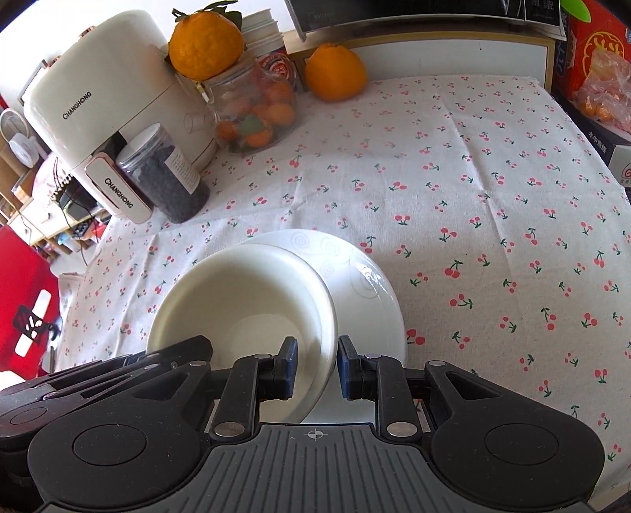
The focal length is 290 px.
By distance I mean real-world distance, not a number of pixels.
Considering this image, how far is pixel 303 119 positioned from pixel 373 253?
0.27 metres

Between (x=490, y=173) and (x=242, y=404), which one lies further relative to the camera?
(x=490, y=173)

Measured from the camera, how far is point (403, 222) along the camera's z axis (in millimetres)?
251

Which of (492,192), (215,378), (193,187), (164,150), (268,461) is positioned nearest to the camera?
(268,461)

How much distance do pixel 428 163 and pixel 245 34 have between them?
0.33 m

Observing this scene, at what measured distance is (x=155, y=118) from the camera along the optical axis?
0.30 metres

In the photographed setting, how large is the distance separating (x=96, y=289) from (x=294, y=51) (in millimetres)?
505

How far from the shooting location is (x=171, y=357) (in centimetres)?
13.6

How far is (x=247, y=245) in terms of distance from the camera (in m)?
0.16

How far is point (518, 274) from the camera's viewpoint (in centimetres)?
19.3

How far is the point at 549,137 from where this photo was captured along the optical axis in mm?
255

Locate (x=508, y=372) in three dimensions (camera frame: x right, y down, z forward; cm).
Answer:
(13.0, 6.8, 16.0)

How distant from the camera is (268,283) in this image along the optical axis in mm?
158

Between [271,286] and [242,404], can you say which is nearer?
[242,404]

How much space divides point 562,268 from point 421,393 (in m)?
0.20

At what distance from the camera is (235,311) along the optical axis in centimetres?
17.3

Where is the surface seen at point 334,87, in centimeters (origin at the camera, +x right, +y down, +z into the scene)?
(2.6, -27.1, 37.3)
